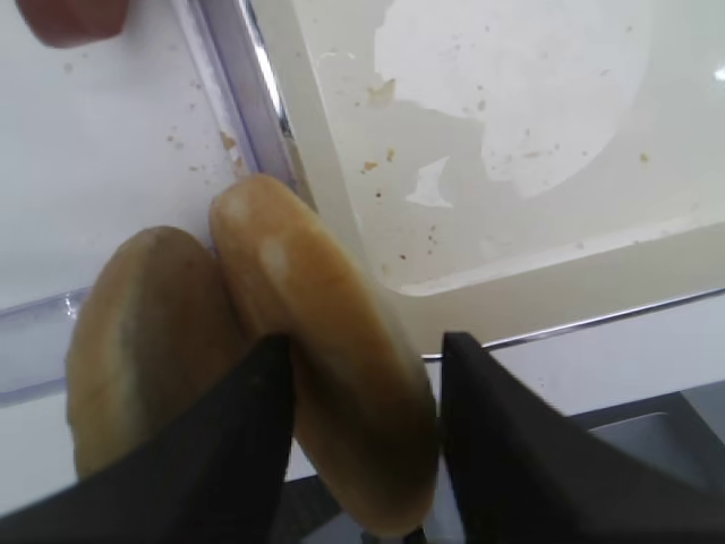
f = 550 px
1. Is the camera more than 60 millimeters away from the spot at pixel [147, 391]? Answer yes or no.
Yes
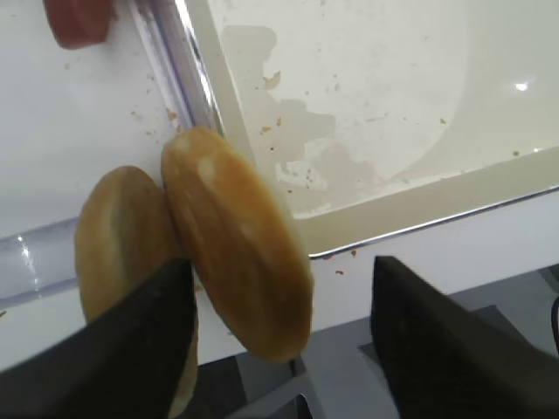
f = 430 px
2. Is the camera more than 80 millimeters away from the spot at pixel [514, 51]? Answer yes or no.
Yes
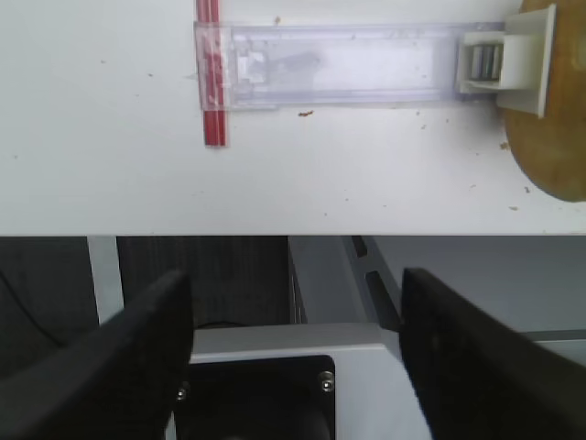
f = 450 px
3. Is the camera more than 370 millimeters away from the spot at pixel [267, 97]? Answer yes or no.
No
